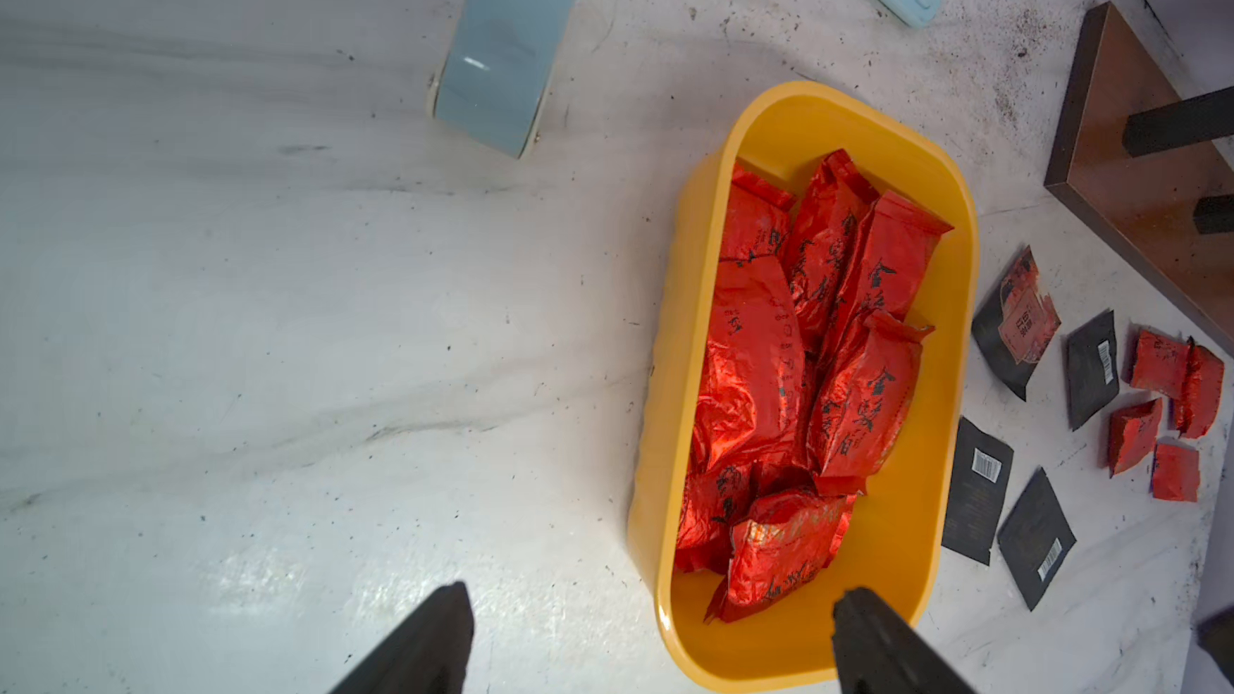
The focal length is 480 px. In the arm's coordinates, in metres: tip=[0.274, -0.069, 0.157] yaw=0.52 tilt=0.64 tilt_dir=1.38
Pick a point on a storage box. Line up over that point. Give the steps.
Storage box: pixel (901, 571)
Where the gripper would land: (527, 461)
Gap right in the image ≈ 0.189 m
Gap up in the image ≈ -0.066 m
Image right, in the arm's axes = (cos(yaw), sin(yaw)) = (cos(0.52), sin(0.52)) = (0.868, 0.497)
Image up, in the arm's axes = (-sin(yaw), cos(yaw)) = (-0.497, 0.868)
Move = gap right × image right + gap up × image up = 0.189 × (0.868, 0.497) + (-0.066) × (-0.497, 0.868) = (0.197, 0.037) m
Target = tip + move = (0.274, -0.069) + (0.197, 0.037) = (0.471, -0.032) m
Distance to move = √(0.197² + 0.037²) = 0.200 m
Lined up before the move (within 0.02 m)? 0.200 ≥ 0.02, so no
